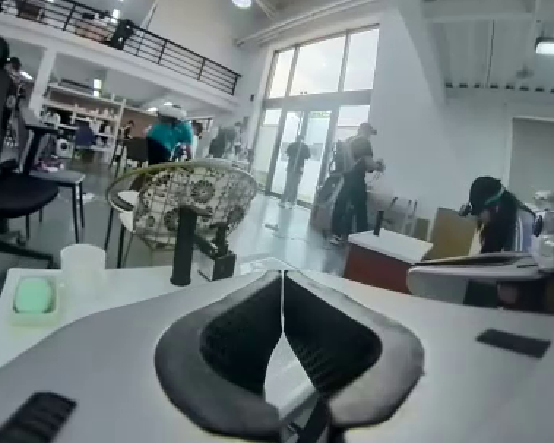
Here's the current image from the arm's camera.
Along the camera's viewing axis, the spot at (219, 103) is 5.4 metres out.
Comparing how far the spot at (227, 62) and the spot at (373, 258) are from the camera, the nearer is the spot at (373, 258).
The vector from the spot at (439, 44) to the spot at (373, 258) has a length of 2.7 metres.
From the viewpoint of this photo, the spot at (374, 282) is 1.2 metres away.
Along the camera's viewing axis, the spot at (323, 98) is 4.3 metres out.
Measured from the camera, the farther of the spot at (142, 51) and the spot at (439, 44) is the spot at (142, 51).
